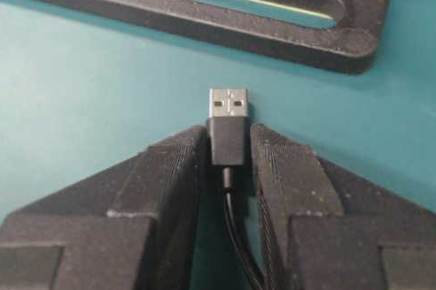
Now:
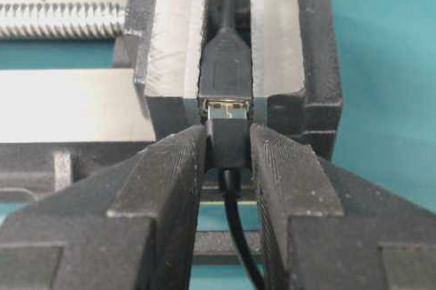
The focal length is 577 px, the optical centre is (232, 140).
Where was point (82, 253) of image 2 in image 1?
on the gripper
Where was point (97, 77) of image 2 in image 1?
out of view
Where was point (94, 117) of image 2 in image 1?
out of view
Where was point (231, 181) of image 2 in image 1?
moved
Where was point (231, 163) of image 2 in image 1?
moved
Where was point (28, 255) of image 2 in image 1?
on the gripper
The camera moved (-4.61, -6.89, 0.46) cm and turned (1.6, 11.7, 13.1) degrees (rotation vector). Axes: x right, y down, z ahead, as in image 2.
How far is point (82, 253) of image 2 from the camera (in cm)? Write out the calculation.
Same point in image 1: it moves with the camera, so can't triangulate
Depth by eye ≈ 7.9 cm
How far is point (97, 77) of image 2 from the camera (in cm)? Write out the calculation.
Same point in image 1: out of view, so can't triangulate
Depth by eye ≈ 21.6 cm
